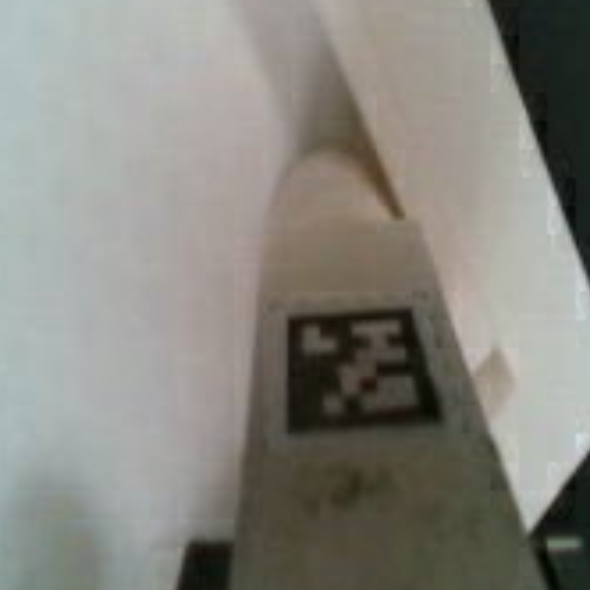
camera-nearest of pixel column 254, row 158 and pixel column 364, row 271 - pixel column 364, row 271
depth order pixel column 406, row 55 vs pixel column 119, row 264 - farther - pixel column 119, row 264
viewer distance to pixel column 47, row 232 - 0.142 m
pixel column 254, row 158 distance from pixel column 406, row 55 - 0.045 m
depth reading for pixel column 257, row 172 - 0.141 m
